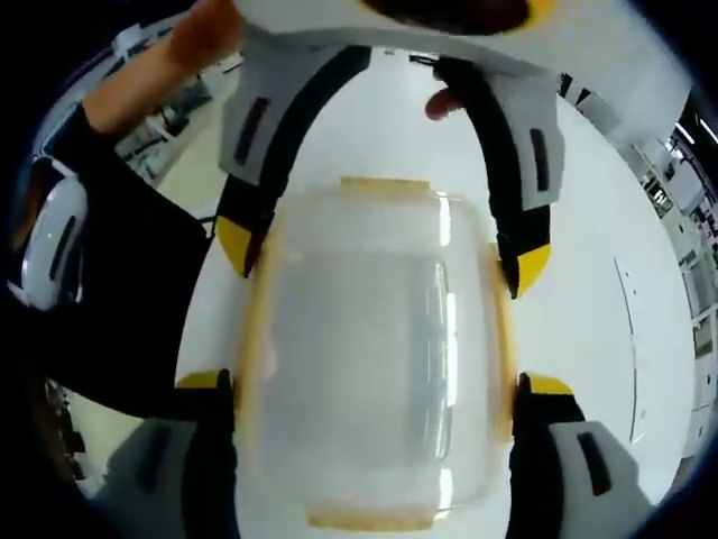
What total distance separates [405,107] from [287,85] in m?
0.43

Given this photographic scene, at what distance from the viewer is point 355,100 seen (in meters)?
0.38

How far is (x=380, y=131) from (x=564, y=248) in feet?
1.03

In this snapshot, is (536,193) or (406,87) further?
(406,87)

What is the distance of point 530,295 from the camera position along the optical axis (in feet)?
0.66

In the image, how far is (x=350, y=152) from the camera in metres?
0.29

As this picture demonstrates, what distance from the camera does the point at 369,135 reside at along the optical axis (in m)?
0.32

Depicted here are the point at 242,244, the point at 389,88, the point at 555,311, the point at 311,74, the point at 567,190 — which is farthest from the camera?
the point at 389,88

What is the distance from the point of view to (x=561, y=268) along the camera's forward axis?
0.711 ft

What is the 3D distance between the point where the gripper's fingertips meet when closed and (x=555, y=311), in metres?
0.20

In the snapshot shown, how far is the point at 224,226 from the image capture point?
0.09 metres

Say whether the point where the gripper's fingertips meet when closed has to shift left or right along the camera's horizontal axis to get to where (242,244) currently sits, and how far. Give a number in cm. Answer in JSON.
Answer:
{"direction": "left", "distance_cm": 7.1}

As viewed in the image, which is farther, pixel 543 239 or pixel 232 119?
pixel 543 239

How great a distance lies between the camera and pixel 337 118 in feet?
1.13

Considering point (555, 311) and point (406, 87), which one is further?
point (406, 87)

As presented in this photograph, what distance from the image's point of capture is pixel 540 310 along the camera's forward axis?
0.638 ft

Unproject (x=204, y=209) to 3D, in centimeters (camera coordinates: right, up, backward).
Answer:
(-43.9, 16.6, -49.4)

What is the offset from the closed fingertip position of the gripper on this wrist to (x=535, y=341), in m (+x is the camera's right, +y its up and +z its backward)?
(0.146, -0.011, -0.052)

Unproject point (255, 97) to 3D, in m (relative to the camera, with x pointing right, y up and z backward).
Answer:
(-0.035, 0.053, -0.050)

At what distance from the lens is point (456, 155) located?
0.979 feet

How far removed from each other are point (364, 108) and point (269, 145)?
15.83 inches

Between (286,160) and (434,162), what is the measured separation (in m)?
0.27

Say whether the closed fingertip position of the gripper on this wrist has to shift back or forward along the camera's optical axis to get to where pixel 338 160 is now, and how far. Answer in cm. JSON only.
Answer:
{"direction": "forward", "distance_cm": 15.9}

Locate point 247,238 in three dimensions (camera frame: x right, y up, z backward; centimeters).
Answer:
(-5.6, 1.5, -9.5)

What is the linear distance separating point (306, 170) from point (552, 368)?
1.187ft

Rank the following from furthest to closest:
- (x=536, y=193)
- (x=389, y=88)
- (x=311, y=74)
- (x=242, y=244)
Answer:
(x=389, y=88)
(x=242, y=244)
(x=536, y=193)
(x=311, y=74)

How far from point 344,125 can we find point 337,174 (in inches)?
5.34
